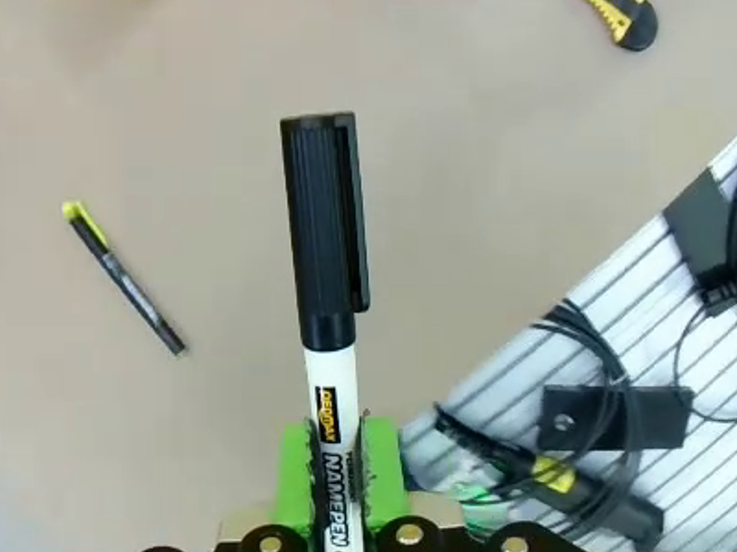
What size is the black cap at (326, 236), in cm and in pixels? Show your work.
Actual size ≈ 4.7 cm
Edge pixels: (317, 117), (336, 349)
Size in the image = sqrt((336 - 317)^2 + (349 - 117)^2) = 233 px
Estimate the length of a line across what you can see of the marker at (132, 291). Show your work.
Actual size ≈ 13.2 cm
Edge pixels: (68, 203), (177, 354)
Size in the image = sqrt((177 - 68)^2 + (354 - 203)^2) = 186 px
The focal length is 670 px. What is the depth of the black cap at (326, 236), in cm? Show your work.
Distance = focal length * actual size / size in the image = 670 * 4.7 / 233 = 13.5 cm
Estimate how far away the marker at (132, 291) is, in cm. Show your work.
Distance = focal length * actual size / size in the image = 670 * 13.2 / 186 = 47.5 cm
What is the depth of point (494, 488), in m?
0.58
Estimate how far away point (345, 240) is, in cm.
13.1
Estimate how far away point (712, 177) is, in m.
0.50
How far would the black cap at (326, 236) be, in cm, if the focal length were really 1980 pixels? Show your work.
Distance = focal length * actual size / size in the image = 1980 * 4.7 / 233 = 39.9 cm
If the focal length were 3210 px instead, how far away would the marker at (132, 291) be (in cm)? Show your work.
Distance = focal length * actual size / size in the image = 3210 * 13.2 / 186 = 227.8 cm
